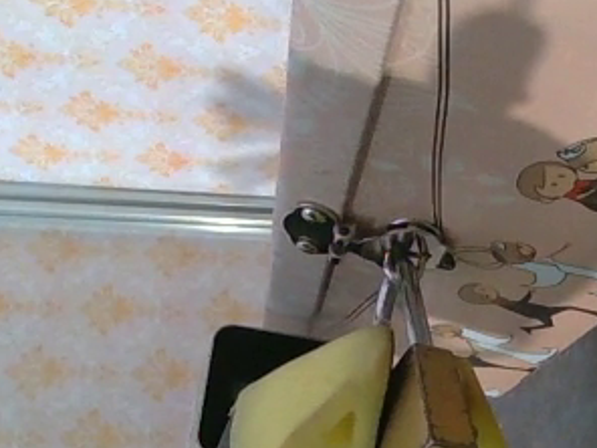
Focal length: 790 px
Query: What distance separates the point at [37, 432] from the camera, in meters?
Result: 0.82
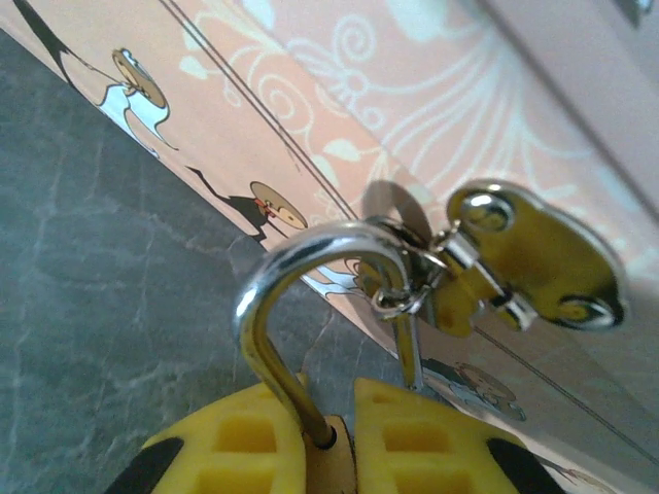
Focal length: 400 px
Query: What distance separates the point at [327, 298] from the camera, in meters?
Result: 0.11
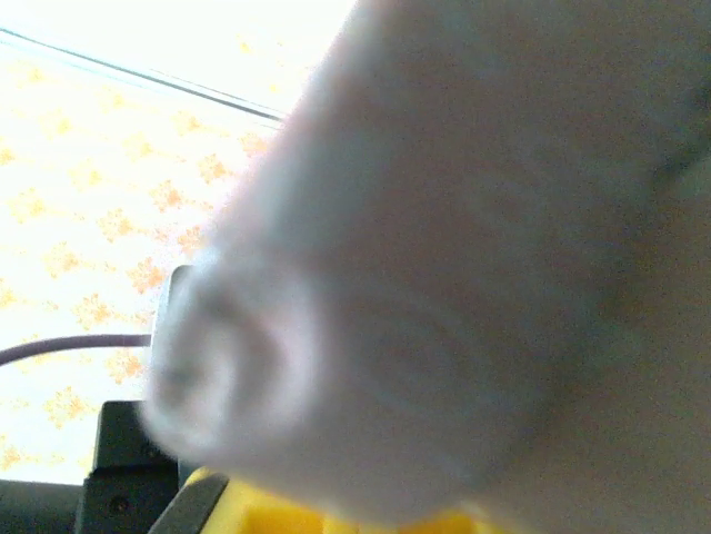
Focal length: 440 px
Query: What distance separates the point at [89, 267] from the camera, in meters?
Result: 0.68
